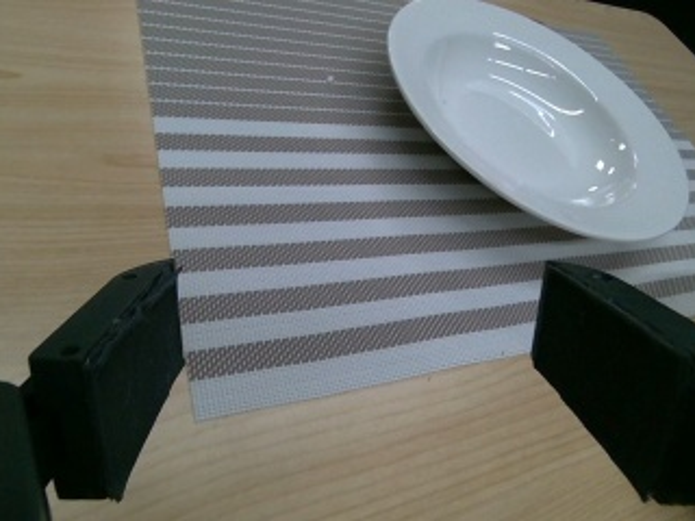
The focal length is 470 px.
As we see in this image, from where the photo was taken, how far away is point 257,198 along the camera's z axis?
22.3cm

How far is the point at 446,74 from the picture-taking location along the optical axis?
1.047 ft

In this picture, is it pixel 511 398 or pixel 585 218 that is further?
pixel 585 218

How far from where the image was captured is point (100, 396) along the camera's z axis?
0.208ft

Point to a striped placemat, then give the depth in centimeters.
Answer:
[292,218], 22.4 centimeters

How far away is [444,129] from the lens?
0.825 ft

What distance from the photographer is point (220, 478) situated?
0.15 meters

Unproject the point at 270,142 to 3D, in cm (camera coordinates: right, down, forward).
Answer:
(-4.1, -6.2, 24.6)

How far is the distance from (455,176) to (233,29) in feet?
0.54

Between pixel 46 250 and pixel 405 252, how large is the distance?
0.16 meters

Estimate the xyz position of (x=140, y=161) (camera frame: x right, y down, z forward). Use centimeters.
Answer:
(-9.5, -4.5, 20.9)

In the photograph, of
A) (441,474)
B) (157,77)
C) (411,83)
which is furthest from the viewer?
(411,83)

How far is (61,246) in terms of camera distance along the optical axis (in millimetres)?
175

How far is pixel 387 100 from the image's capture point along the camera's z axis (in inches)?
12.03

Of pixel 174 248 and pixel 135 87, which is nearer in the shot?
pixel 174 248

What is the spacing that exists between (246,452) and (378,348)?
7.1 cm

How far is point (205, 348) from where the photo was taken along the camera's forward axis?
6.92 inches

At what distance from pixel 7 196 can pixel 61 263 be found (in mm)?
37
